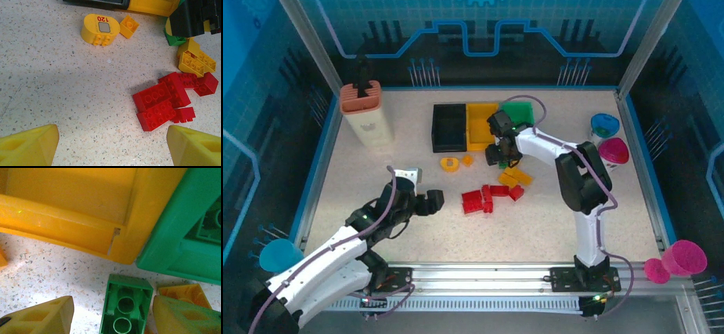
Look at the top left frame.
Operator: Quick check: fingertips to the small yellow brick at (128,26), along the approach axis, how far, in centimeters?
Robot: about 22.1 cm
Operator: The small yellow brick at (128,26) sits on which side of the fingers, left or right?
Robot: right
